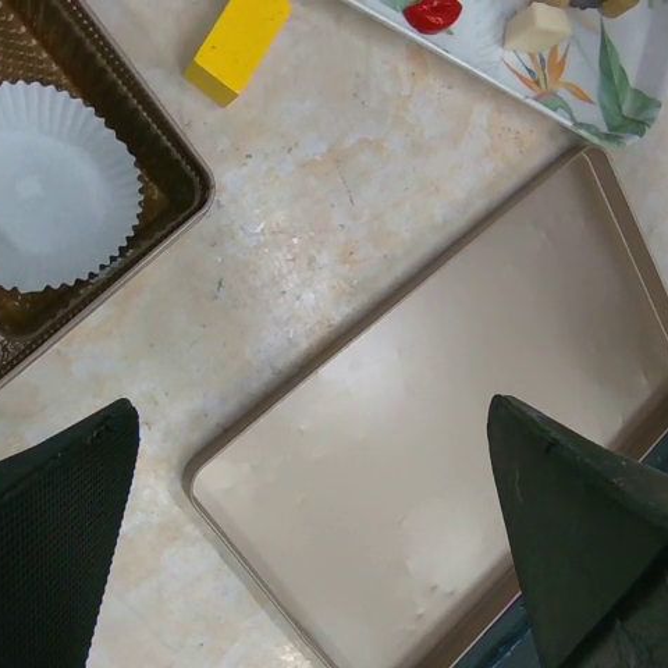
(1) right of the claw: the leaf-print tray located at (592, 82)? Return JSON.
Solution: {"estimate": true}
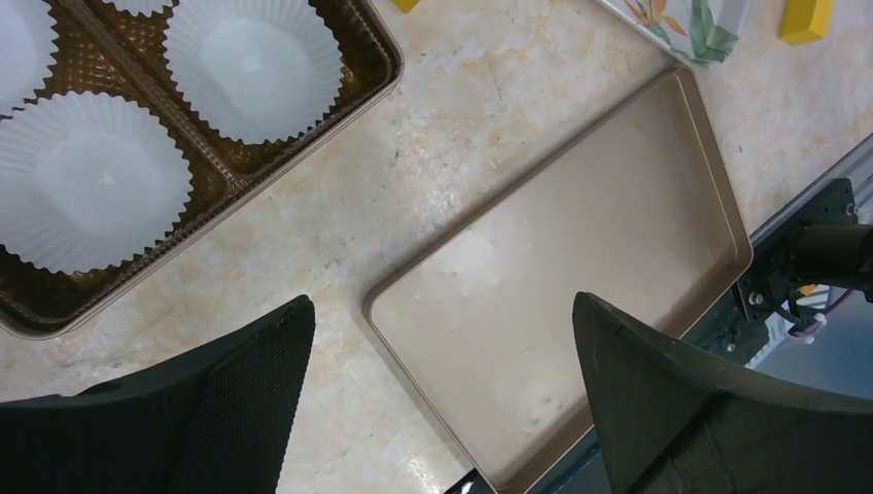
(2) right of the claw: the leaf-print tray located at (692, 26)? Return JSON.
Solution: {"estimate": true}
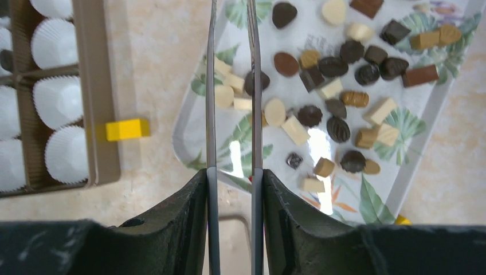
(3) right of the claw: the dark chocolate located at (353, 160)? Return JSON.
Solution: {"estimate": true}
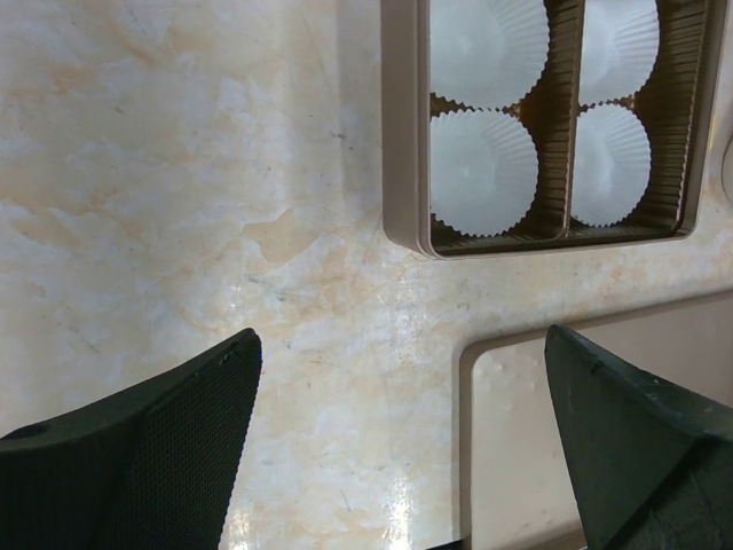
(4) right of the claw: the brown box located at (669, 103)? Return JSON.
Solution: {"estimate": true}
